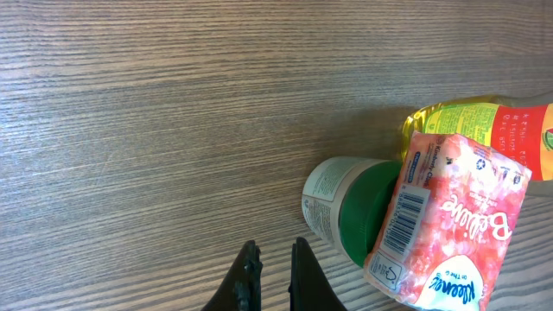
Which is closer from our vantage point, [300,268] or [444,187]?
[300,268]

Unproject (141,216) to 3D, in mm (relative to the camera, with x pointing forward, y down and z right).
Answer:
(184, 40, -89)

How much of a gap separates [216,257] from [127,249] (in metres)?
0.059

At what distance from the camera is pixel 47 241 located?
16.9 centimetres

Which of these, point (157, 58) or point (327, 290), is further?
point (157, 58)

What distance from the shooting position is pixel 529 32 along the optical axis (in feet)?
0.920

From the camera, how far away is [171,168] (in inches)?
7.40

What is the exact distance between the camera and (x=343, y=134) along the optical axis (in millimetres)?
225

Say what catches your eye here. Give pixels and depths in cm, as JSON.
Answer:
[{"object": "soft pink plastic tissue pack", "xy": [458, 219], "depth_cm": 11.8}, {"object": "yellow red bottle", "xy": [484, 122], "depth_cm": 17.4}, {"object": "green lid", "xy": [346, 207], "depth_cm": 15.2}]

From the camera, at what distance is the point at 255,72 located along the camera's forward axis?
201 millimetres

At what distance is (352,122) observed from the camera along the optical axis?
226 millimetres

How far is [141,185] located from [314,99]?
0.137 metres

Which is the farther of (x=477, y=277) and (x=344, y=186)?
(x=344, y=186)

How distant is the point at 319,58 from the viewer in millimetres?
215

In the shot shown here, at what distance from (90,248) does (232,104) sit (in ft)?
0.427

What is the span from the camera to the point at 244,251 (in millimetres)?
81

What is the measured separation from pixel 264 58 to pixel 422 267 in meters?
0.161

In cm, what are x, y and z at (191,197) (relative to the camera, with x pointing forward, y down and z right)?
(19.3, 2.8, -5.9)
